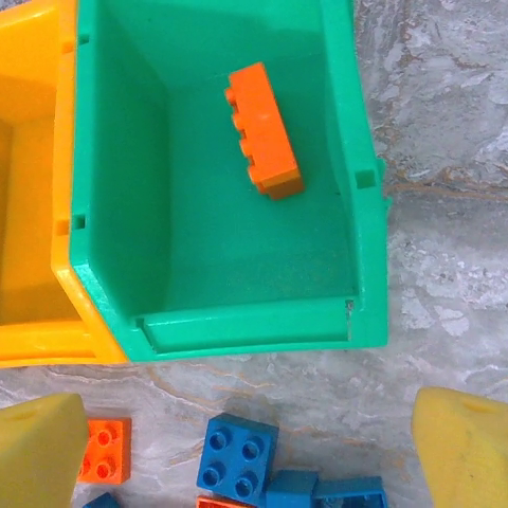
Prompt: Wedging a spacer between the orange brick at <275, 175> and the orange square lego at <106, 465>, should it be placed just left or right of the orange square lego at <106, 465> in the image?
Response: Right.

Prompt: If the gripper moves right in the camera's view, relative to the orange square lego at <106, 465> is it heading away from it or toward it?
Response: Away from it.

